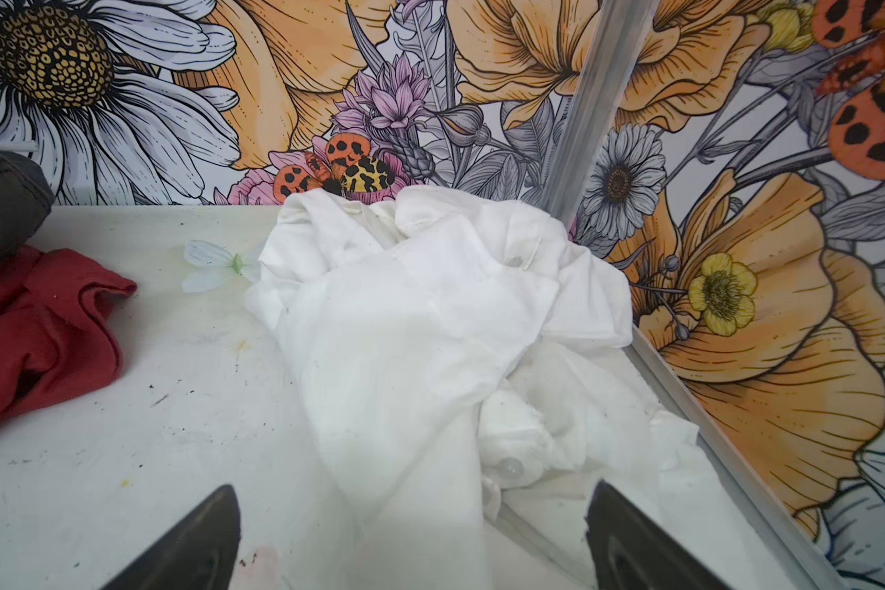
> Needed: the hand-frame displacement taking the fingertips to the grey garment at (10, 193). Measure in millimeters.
It needs 269 mm to the left, 43 mm up and 184 mm forward.
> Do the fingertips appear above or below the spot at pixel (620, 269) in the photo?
The fingertips appear below the spot at pixel (620, 269) in the photo.
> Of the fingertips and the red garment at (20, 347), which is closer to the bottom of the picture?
The fingertips are closer to the bottom edge than the red garment at (20, 347).
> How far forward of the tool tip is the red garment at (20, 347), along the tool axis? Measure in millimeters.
That'd be 115 mm.
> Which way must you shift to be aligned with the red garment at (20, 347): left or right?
I'd say left.
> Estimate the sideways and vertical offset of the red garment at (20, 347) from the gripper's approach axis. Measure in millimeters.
The sideways and vertical offset from the gripper's axis to the red garment at (20, 347) is 230 mm to the left and 28 mm down.
